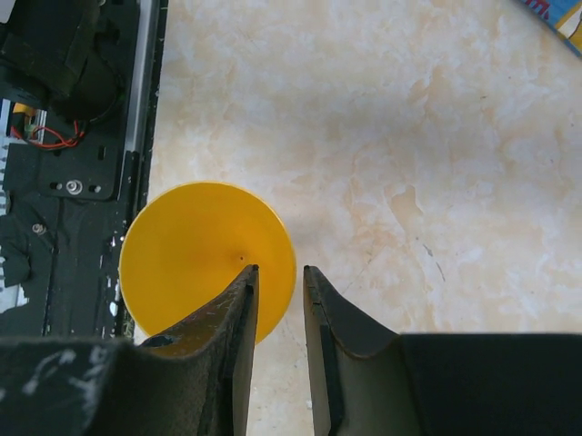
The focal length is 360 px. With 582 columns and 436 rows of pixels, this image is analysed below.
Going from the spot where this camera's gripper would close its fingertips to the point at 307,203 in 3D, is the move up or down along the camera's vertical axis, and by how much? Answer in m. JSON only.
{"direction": "up", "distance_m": 0.036}

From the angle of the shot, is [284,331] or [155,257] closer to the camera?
[155,257]

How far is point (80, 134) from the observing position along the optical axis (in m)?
0.322

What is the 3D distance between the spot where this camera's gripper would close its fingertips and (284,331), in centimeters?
19.6

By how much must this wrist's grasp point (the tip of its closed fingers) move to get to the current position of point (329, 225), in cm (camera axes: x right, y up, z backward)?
(4.0, 1.6, -18.6)

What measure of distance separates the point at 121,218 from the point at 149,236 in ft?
0.570

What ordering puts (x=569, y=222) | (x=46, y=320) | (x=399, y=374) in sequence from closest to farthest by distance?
(x=399, y=374), (x=46, y=320), (x=569, y=222)

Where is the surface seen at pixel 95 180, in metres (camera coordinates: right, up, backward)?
(-0.178, 0.037, -0.323)

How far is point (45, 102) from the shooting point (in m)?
0.239

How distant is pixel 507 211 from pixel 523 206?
16 mm

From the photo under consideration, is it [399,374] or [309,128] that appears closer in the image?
[399,374]

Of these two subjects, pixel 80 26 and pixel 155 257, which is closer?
pixel 155 257

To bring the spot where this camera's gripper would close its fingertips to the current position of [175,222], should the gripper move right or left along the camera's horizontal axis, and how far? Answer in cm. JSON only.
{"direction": "left", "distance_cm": 5.6}

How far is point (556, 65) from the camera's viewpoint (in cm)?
35.1

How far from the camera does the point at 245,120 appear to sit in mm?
341

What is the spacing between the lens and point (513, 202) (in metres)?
0.340

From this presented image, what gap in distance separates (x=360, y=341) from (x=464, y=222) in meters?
0.307

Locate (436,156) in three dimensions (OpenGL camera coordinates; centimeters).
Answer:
(14.0, 6.2, -34.2)

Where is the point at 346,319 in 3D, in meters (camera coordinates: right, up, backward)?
(0.014, -0.024, -0.088)

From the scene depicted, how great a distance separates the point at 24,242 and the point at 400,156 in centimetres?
35.7

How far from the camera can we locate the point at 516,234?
13.30 inches

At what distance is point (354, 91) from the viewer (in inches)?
13.59

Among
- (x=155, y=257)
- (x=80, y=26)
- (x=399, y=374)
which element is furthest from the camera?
(x=80, y=26)

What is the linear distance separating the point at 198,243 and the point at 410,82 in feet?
0.880

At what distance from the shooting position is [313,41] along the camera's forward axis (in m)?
0.348

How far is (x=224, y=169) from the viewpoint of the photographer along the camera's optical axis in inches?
13.27

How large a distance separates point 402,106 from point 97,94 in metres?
0.277
